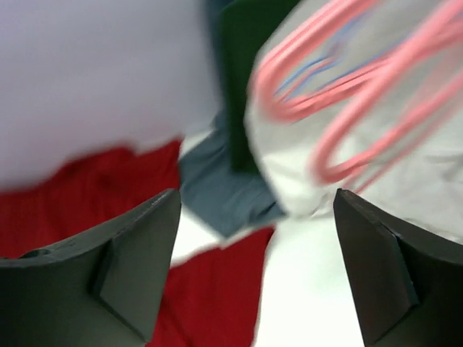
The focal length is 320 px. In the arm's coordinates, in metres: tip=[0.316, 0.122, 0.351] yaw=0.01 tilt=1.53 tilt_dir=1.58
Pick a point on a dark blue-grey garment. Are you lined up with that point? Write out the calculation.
Dark blue-grey garment: pixel (231, 201)
Where the gripper would land if lowered straight down: (314, 332)
Gap right in the image ≈ -0.118 m
Gap up in the image ≈ 0.202 m
Image right, in the arm's axes = (cos(yaw), sin(yaw)) = (cos(0.01), sin(0.01)) = (1.000, 0.010)
Image up, in the arm's axes = (-sin(yaw), cos(yaw)) = (-0.010, 1.000)
Move = gap right × image right + gap up × image up = -0.118 × (1.000, 0.010) + 0.202 × (-0.010, 1.000) = (-0.120, 0.201) m
Target = tip + move = (0.316, 0.122) + (-0.120, 0.201) = (0.196, 0.323) m
Length of the move = √((-0.120)² + 0.201²) = 0.234 m
Lined up (within 0.02 m)? 0.234 ≥ 0.02, so no
